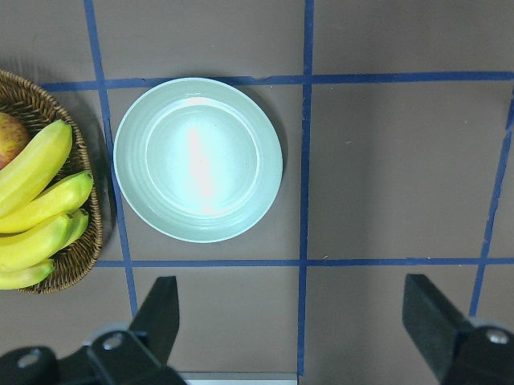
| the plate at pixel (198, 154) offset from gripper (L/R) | Left: 96 millimetres. |
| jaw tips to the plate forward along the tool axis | 300 millimetres. |
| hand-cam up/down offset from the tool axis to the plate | Up: 22 millimetres. |
